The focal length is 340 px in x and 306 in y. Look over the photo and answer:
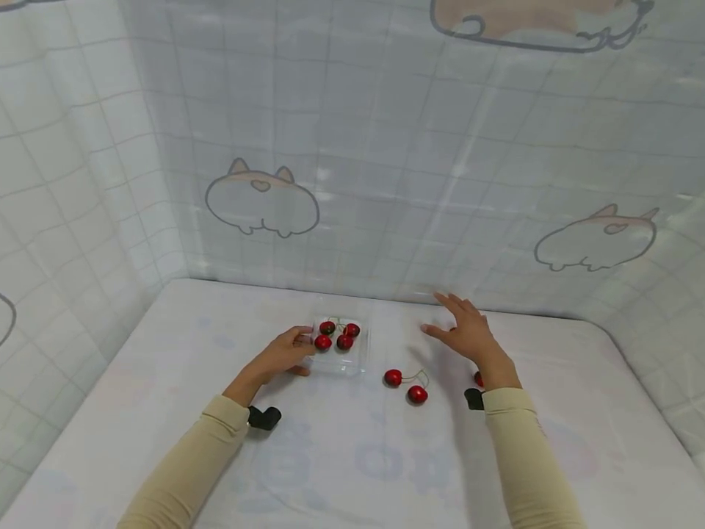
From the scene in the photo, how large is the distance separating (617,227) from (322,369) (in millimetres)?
583

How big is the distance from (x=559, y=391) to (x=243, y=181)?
0.707 m

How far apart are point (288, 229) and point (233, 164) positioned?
162 mm

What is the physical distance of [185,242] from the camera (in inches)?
28.04

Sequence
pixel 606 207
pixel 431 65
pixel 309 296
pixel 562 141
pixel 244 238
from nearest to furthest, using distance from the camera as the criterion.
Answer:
pixel 431 65 < pixel 562 141 < pixel 606 207 < pixel 244 238 < pixel 309 296

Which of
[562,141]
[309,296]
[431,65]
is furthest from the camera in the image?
[309,296]

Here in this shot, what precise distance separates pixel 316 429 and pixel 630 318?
0.674m

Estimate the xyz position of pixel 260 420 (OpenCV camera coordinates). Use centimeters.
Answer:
(-13.7, 25.4, 49.5)

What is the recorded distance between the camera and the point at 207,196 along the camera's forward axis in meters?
0.614

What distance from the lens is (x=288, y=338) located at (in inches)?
23.41

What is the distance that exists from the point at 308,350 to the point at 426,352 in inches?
9.61

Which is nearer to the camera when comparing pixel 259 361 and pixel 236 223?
pixel 259 361

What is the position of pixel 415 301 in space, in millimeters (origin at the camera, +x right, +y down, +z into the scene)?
(143, 93, 791)

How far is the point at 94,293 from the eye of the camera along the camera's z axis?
0.560 m

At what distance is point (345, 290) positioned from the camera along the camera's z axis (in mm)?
770

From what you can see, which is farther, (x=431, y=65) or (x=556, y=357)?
(x=556, y=357)

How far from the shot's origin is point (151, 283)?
0.718m

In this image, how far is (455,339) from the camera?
1.956 ft

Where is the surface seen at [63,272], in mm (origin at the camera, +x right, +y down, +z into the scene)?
(-427, 13, 480)

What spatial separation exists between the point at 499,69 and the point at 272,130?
0.315 m

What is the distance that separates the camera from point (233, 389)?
485 millimetres

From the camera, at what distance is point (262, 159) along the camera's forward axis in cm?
54.7

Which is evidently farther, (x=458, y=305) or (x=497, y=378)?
(x=458, y=305)
